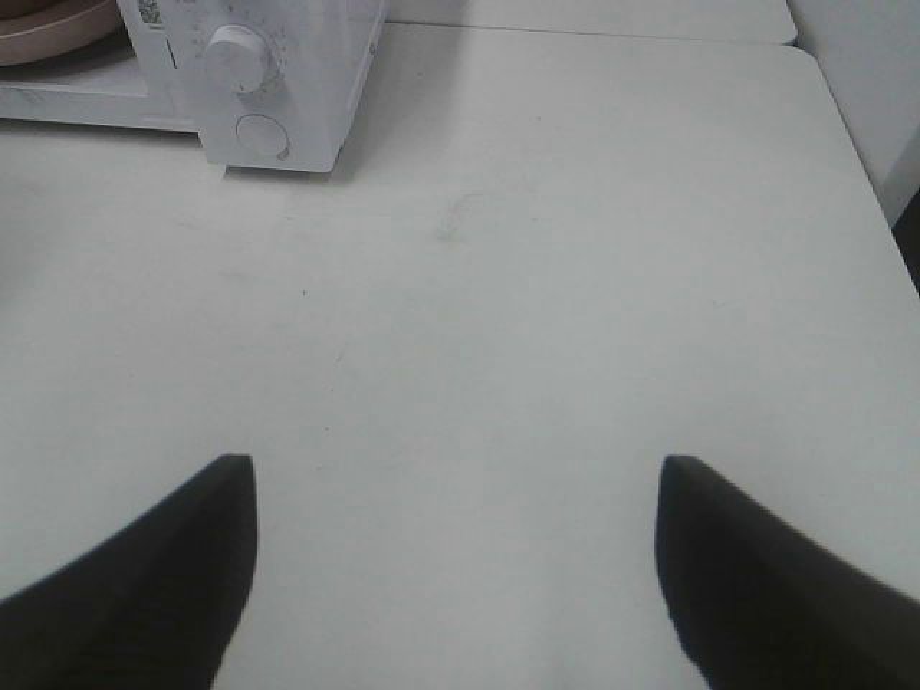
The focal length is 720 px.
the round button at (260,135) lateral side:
left
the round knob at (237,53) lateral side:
left
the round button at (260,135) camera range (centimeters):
50
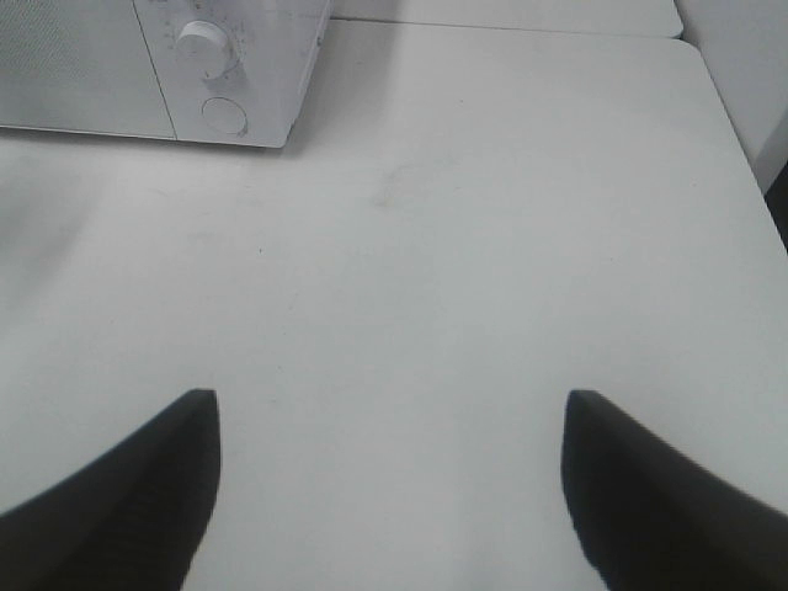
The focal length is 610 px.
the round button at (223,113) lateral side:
left
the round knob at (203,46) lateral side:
left
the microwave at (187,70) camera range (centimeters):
47
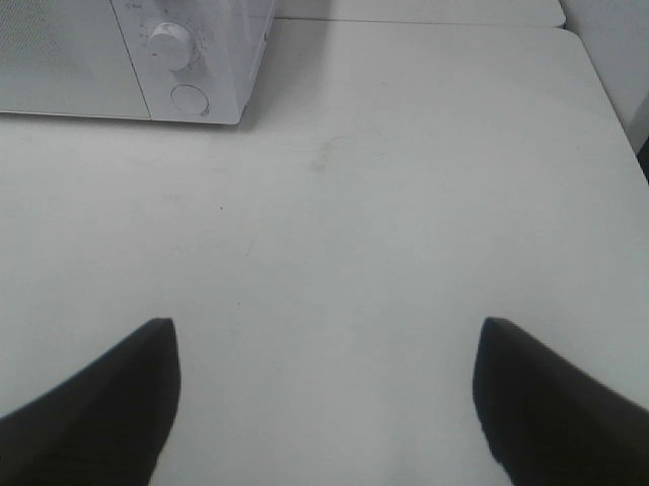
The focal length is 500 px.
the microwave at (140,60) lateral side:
left
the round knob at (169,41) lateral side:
left
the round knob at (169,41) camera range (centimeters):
43
